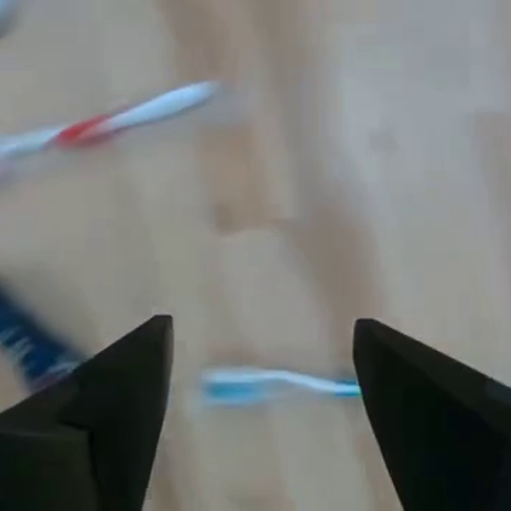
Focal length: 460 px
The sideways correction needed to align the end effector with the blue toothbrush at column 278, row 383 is 23 millimetres right.
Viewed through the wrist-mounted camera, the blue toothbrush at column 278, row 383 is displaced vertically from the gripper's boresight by 109 millimetres down.
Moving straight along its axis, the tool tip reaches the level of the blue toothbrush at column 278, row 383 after 133 millimetres.
